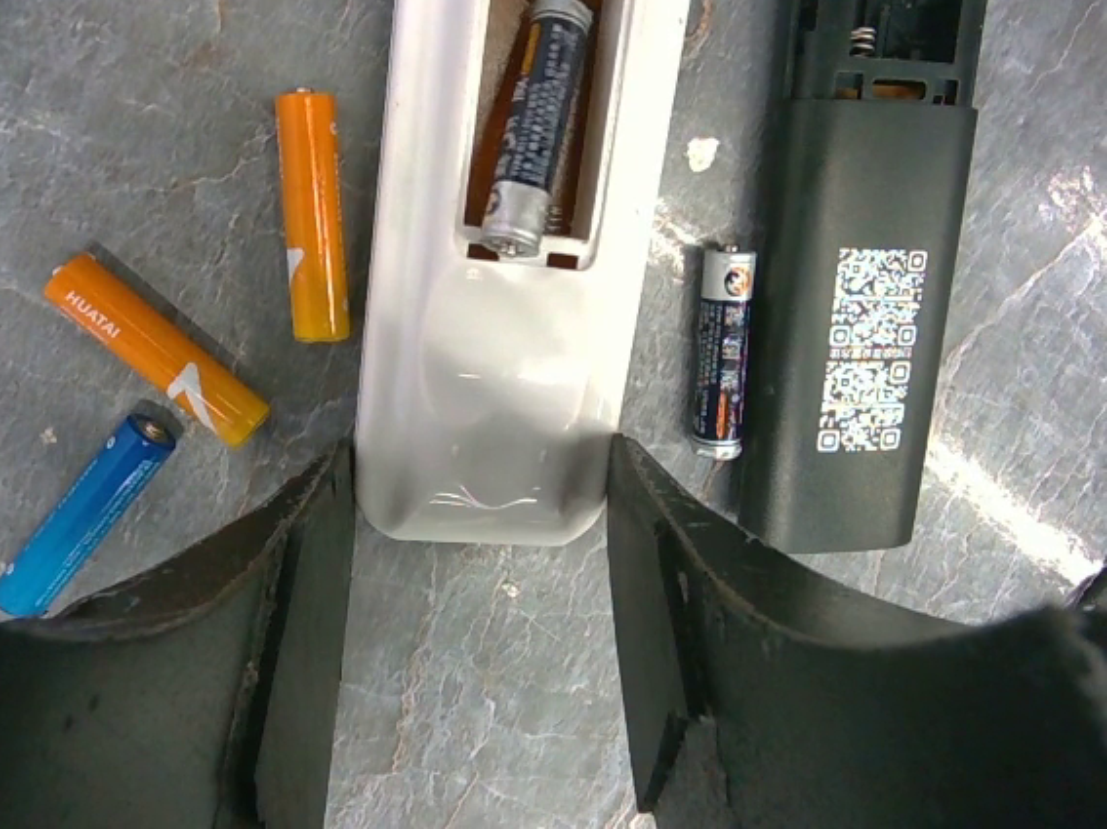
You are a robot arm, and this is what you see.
Along its longest axis, how long is the dark battery at (727, 268)?
A: 112 mm
B: 68 mm
C: 42 mm
D: 183 mm
Answer:
C
